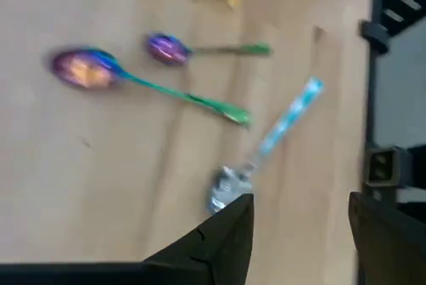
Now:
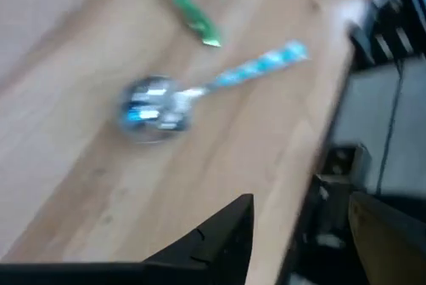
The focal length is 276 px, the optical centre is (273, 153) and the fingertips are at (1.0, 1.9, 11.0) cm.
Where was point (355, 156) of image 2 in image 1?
[393, 159]
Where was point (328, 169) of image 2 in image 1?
[374, 174]
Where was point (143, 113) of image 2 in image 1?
[220, 201]
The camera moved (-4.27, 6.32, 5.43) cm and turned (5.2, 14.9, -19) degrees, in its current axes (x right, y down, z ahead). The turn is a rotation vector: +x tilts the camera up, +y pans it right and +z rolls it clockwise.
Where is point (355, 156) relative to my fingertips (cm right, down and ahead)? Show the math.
Match in image 1: (393, 159)
Lens distortion: small
With the camera's turn undone = (393, 159) rotated by (-5.2, -14.9, 19) degrees = (305, 208)
Shift in y = 208 - 156 = 52 px
Pixels from centre = 208 - 153 = 55 px
Depth = (focal length * move down - pixels from centre * move ahead) / shift = (276 * 6.32 - 55 * 5.43) / 52 = (1744.32 - 298.65) / 52 = 1445.67 / 52 = 27.8 cm
Right of the camera = (x - centre x) * depth / focal length = (355 - 273) * 27.8 / 276 = 8.3 cm
Down from the camera = (y - centre y) * depth / focal length = (156 - 153) * 27.8 / 276 = 0.3 cm
Offset = (right, down, depth) - fingertips = (8.3, 0.3, 27.8) - (1.0, 1.9, 11.0) = (7.3, -1.6, 16.8) cm
Would the fingertips close on that exact spot? no
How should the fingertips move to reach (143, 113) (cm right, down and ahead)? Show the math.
Match in image 1: (220, 201)
Lens distortion: small
With the camera's turn undone = (220, 201) rotated by (-5.2, -14.9, 19) degrees = (120, 198)
Shift in y = 198 - 113 = 85 px
Pixels from centre = 198 - 153 = 45 px
Depth = (focal length * move down - pixels from centre * move ahead) / shift = (276 * 6.32 - 45 * 5.43) / 85 = (1744.32 - 244.35) / 85 = 1499.97 / 85 = 17.6 cm
Right of the camera = (x - centre x) * depth / focal length = (143 - 273) * 17.6 / 276 = -8.3 cm
Down from the camera = (y - centre y) * depth / focal length = (113 - 153) * 17.6 / 276 = -2.6 cm
Offset = (right, down, depth) - fingertips = (-8.3, -2.6, 17.6) - (1.0, 1.9, 11.0) = (-9.3, -4.5, 6.6) cm
Would the fingertips close on that exact spot? no
